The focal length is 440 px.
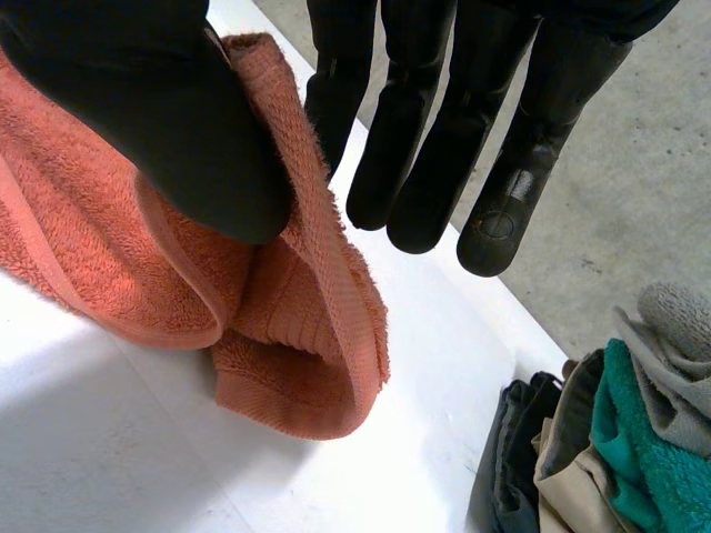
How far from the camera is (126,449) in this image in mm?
171

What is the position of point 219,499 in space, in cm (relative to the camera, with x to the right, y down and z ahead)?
(-5.5, 9.9, 18.2)

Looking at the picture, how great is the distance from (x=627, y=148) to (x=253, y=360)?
0.56m

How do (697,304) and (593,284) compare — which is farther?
(593,284)

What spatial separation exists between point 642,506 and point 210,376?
0.22 metres

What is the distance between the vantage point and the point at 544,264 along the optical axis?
2.044 ft

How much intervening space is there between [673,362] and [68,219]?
0.33 metres

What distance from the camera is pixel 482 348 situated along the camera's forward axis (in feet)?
1.47

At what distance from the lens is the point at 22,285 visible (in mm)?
184

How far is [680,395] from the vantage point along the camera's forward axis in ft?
0.69

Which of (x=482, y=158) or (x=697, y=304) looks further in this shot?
(x=482, y=158)

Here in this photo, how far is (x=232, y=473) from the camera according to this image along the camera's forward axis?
19.3 cm

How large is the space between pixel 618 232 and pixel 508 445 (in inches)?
15.29

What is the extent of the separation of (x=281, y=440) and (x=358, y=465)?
1.99 inches

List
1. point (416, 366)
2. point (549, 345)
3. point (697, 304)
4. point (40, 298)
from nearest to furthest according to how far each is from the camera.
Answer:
point (40, 298), point (697, 304), point (416, 366), point (549, 345)

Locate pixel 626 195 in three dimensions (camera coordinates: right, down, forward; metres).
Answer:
(0.354, -0.086, 0.560)

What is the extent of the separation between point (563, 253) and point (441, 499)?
44.6cm

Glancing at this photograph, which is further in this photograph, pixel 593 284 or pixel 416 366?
pixel 593 284

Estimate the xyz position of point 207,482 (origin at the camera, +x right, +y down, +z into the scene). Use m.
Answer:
(-0.061, 0.093, 0.183)

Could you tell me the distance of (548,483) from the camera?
23.5 centimetres

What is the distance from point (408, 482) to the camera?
0.848 ft

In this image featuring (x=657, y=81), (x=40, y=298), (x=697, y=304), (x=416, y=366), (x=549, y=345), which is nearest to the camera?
(x=40, y=298)

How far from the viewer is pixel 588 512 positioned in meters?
0.23
